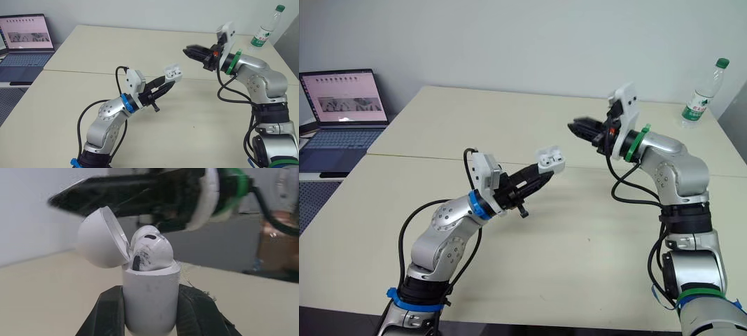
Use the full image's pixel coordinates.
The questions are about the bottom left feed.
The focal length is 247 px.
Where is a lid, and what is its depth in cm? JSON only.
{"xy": [99, 240], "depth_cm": 8.3}
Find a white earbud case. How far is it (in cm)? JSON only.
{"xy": [149, 304], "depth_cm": 8.2}
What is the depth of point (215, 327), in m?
0.07
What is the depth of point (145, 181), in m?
0.16
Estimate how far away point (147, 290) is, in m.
0.08
